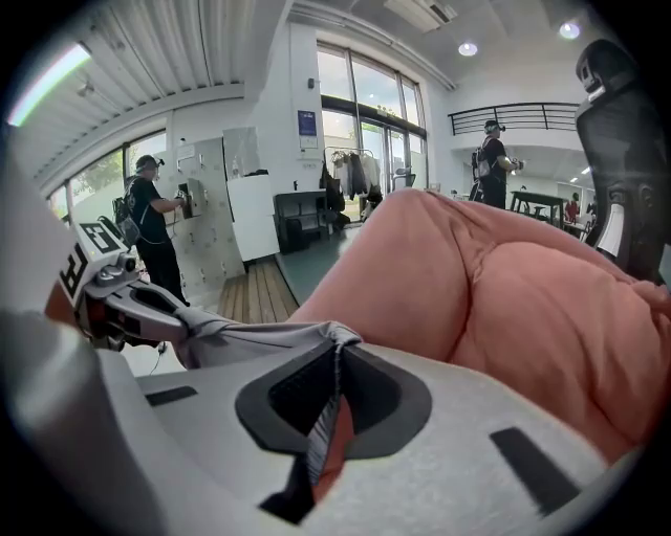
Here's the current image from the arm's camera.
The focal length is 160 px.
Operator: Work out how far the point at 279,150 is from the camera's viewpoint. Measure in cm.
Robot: It's roughly 205cm from the lens.
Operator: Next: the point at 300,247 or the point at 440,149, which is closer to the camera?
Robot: The point at 300,247 is closer to the camera.
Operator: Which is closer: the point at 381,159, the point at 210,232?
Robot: The closer one is the point at 210,232.
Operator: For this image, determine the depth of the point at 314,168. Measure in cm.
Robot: I'd say 238cm.
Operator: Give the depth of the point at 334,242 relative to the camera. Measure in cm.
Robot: Around 234cm.
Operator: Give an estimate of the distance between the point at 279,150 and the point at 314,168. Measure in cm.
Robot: It's about 62cm.
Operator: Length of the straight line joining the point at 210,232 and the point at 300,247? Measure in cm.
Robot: Best guess: 116cm.
